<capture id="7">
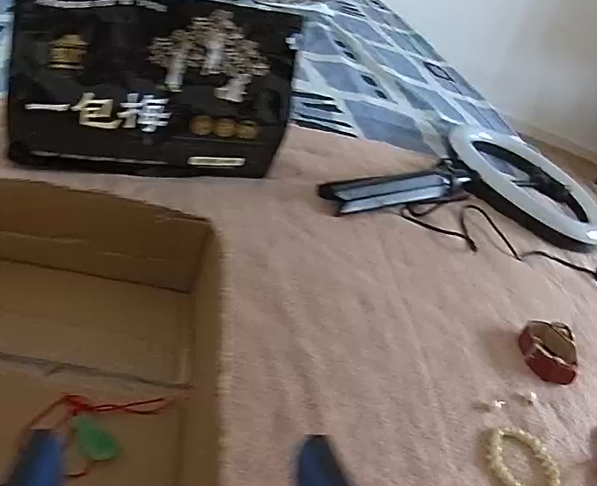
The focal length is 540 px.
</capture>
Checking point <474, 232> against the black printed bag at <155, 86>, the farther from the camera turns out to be point <474, 232>.
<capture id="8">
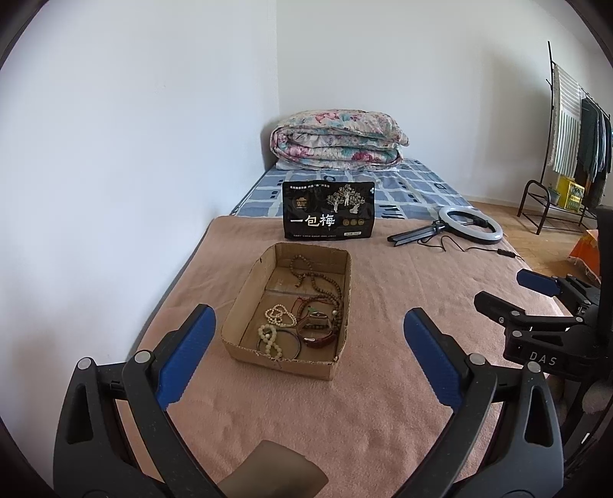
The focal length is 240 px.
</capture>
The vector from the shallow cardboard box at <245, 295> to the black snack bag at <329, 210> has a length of 30.8 centimeters.
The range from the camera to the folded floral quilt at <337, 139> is 114.4 centimeters.
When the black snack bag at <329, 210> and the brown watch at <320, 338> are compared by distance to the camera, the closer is the brown watch.
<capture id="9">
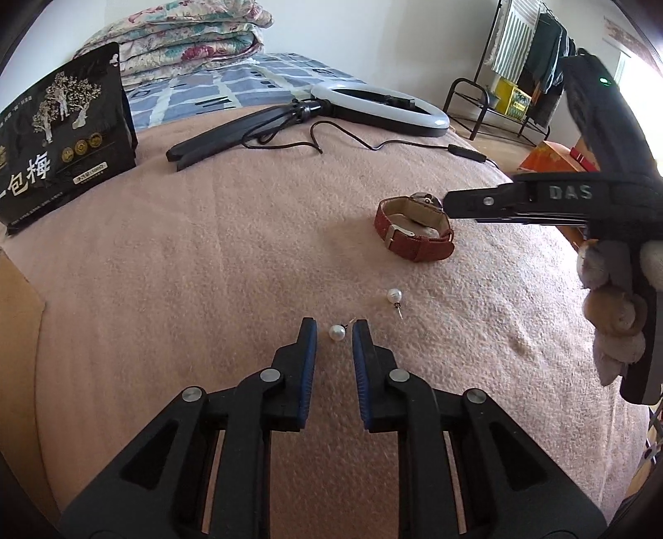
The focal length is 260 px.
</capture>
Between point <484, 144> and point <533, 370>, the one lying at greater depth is point <484, 144>.
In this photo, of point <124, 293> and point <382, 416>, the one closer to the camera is point <382, 416>.
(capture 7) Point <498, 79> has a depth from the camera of 183.7 centimeters.
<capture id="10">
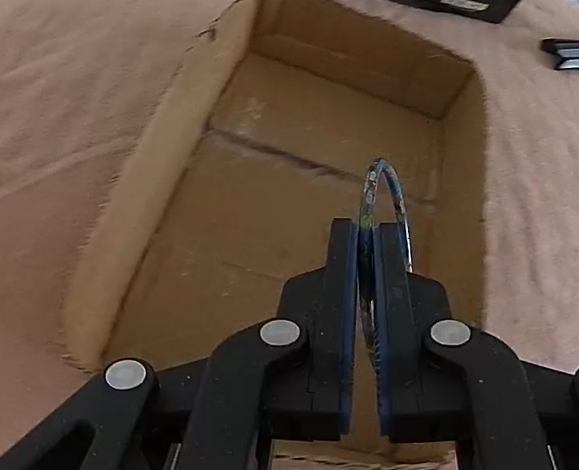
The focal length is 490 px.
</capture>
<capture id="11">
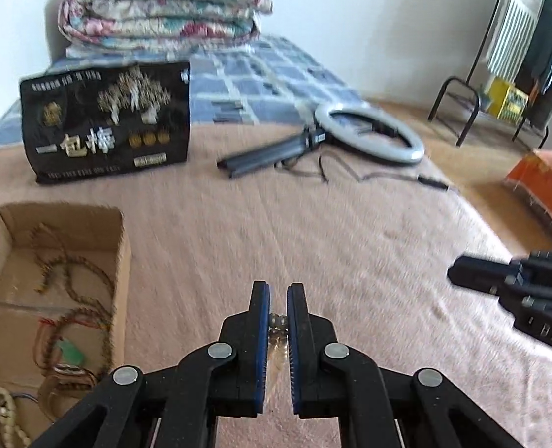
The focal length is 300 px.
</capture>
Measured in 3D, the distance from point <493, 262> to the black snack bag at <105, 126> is 43.2 centimeters.
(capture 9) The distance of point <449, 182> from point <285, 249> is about 20.3 centimeters.
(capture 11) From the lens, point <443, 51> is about 163.5 centimeters away.
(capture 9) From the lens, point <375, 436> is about 10.0 centimeters away.
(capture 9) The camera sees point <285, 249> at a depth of 16.3 centimeters.
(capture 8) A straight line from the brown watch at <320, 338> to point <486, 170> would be 207.0 centimeters long.
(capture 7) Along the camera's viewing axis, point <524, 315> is 47.0 centimeters out.
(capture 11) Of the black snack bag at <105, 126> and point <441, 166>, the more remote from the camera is point <441, 166>.
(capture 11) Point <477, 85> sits 167.4 centimeters from the camera.
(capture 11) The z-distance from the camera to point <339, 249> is 36.4 centimeters.
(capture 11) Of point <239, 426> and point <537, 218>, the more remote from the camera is point <537, 218>.
